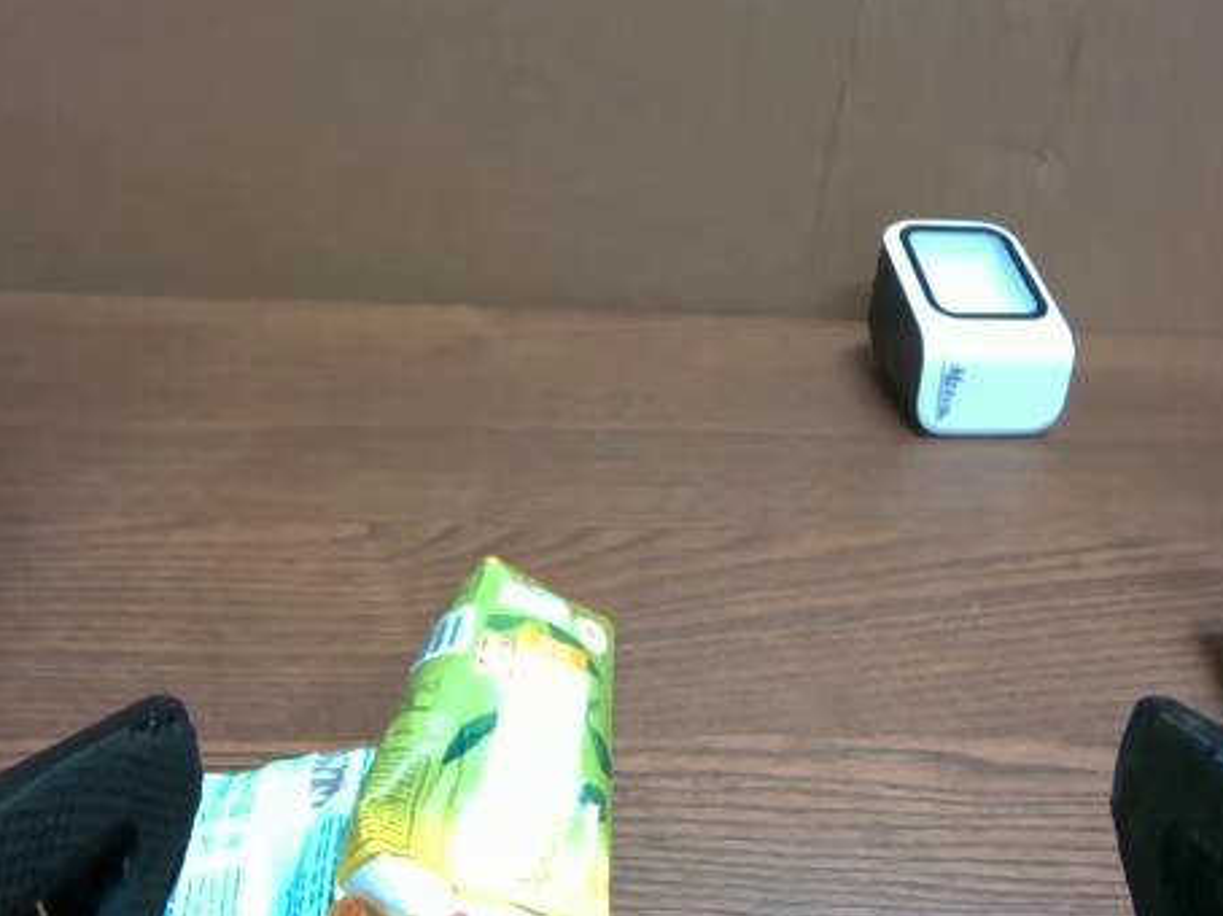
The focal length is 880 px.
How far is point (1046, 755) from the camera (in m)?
0.31
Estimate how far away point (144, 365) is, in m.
0.52
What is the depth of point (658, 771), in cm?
29.3
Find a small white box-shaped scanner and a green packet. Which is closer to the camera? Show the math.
Small white box-shaped scanner: at (965, 319), depth ≈ 48.3 cm
Green packet: at (480, 839), depth ≈ 22.2 cm
Depths: 22.2 < 48.3
Answer: green packet
